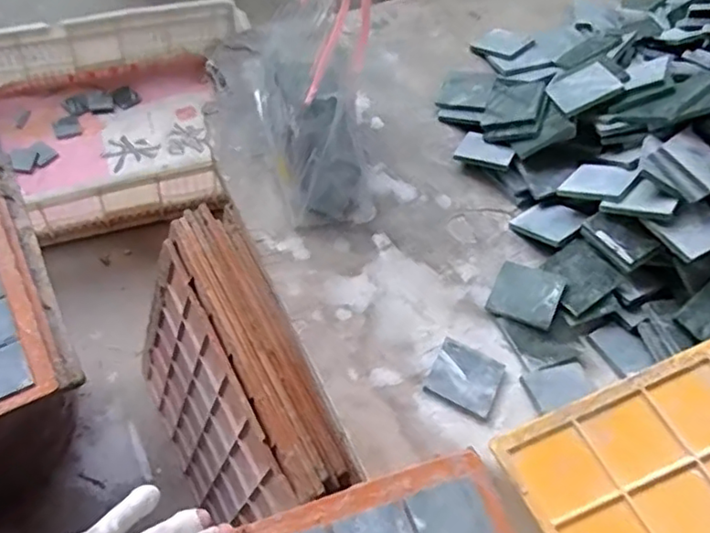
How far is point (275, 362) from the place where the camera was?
63.4 centimetres

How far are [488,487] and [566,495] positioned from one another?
4.7 cm

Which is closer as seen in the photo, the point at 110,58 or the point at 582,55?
the point at 582,55

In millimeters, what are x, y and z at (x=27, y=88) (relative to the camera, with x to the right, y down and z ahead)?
(-575, -315, 1006)

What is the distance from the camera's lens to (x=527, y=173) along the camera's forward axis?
1.935 ft

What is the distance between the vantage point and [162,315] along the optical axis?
2.550ft

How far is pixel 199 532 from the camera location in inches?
15.57

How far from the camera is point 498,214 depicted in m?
0.585

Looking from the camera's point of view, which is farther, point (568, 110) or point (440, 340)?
point (568, 110)

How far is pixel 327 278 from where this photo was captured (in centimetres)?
51.8

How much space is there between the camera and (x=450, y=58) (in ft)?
2.252

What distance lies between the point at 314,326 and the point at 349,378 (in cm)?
5.0

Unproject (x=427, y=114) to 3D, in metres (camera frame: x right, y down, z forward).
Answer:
(0.067, -0.149, 0.632)

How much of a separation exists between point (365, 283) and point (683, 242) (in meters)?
0.236

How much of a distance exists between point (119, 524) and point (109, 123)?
82.4cm

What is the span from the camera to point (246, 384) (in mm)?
613

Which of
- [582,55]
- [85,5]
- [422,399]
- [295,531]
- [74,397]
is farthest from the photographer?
[85,5]

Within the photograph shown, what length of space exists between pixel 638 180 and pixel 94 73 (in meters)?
0.905

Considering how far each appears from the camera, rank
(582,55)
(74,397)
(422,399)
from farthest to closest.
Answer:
(74,397) → (582,55) → (422,399)

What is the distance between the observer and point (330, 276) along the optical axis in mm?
519

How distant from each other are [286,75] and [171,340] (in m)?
0.388

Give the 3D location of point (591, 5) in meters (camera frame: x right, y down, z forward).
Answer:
(0.252, -0.287, 0.737)

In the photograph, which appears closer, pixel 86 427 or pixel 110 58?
pixel 86 427
